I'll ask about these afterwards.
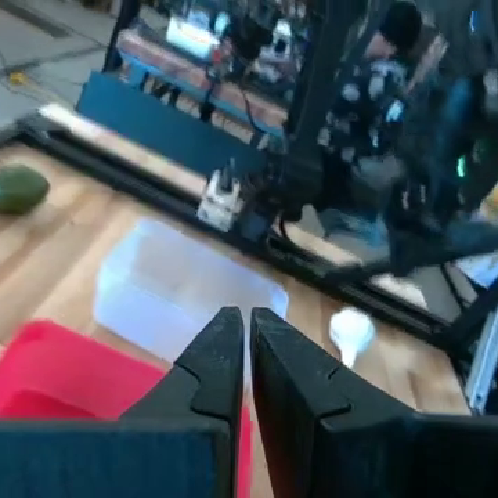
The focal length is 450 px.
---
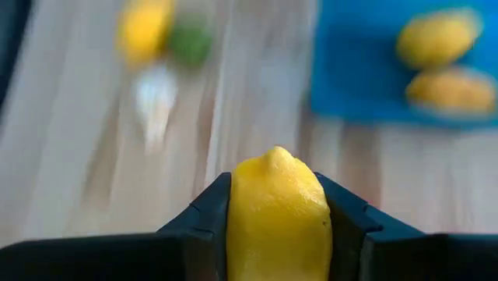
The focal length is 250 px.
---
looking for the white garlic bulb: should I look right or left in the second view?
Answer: left
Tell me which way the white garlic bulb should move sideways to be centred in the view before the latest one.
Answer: left
